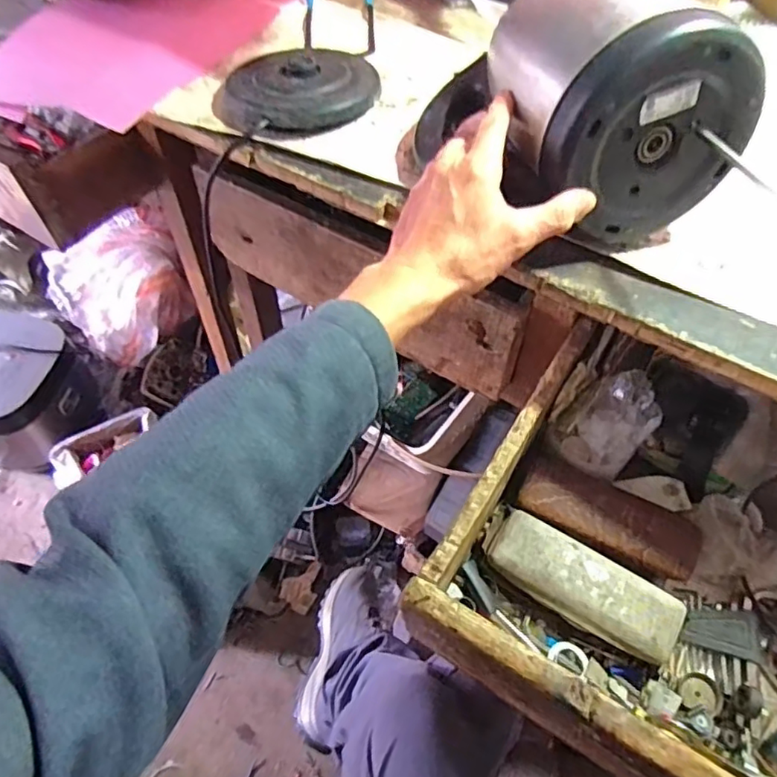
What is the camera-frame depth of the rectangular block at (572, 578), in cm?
47.6
